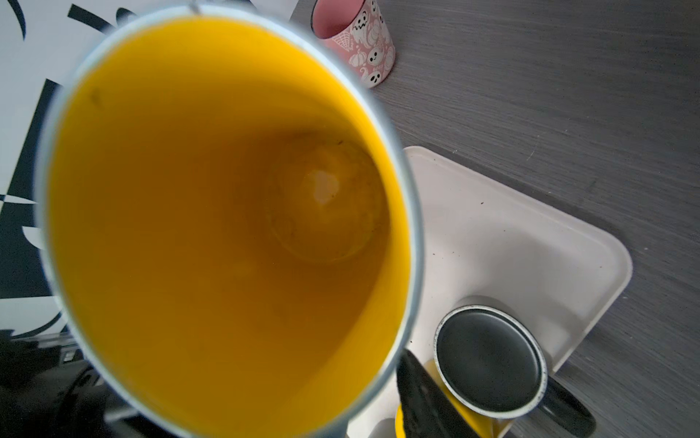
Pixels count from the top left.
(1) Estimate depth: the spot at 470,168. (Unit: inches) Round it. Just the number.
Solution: 12
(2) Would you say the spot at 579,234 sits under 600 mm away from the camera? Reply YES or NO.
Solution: YES
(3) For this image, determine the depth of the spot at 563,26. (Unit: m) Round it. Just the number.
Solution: 0.29
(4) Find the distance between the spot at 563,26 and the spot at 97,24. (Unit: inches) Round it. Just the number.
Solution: 27
